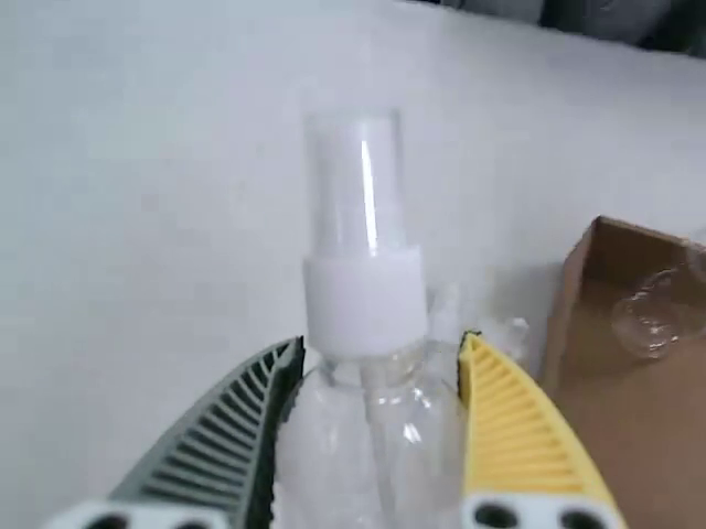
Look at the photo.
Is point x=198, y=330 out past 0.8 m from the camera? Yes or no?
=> no
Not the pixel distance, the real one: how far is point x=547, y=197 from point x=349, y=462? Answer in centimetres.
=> Approximately 27.4 cm.
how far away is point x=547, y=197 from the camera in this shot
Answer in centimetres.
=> About 32.8 cm from the camera.
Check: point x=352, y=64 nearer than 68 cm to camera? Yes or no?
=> yes
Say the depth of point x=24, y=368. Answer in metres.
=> 0.304 m.
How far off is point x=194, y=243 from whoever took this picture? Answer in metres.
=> 0.335 m.
